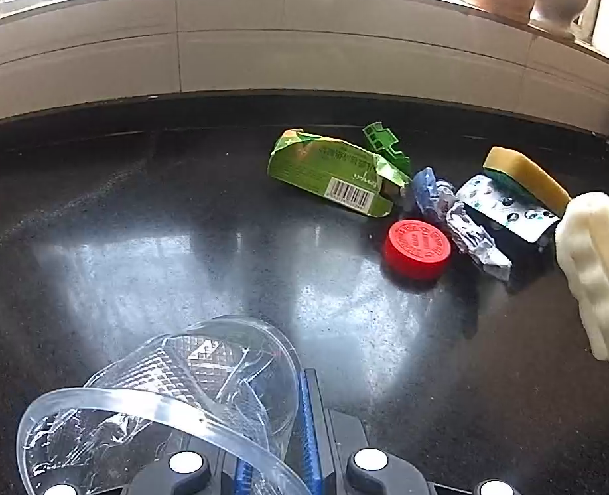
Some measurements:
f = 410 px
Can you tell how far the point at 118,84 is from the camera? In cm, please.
Roughly 41.7 cm.
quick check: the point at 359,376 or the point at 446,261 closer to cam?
The point at 359,376.
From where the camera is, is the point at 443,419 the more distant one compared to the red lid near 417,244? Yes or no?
No.
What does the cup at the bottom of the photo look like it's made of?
It seems to be made of thin, clear plastic.
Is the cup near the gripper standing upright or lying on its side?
Lying on its side
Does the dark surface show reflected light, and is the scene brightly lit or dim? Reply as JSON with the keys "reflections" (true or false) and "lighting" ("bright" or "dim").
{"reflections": true, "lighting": "bright"}
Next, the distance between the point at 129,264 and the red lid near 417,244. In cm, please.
Roughly 21.6 cm.
